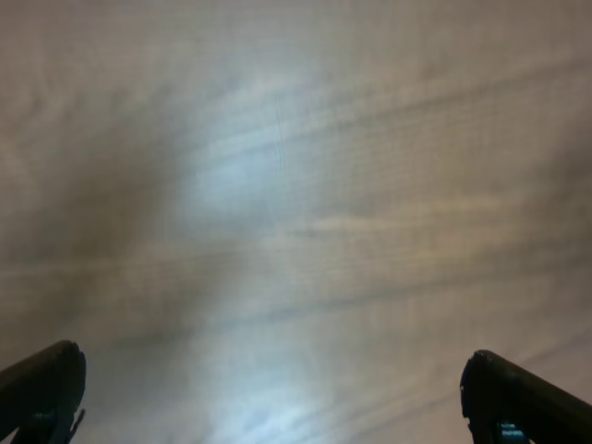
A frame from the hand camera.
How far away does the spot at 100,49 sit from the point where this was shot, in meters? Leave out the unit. 0.287
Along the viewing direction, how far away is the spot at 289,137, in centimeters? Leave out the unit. 33.1
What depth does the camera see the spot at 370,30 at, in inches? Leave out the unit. 13.4
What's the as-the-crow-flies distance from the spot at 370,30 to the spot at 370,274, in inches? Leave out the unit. 8.3
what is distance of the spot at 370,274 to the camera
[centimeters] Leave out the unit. 36.2
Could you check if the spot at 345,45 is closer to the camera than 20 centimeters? nope
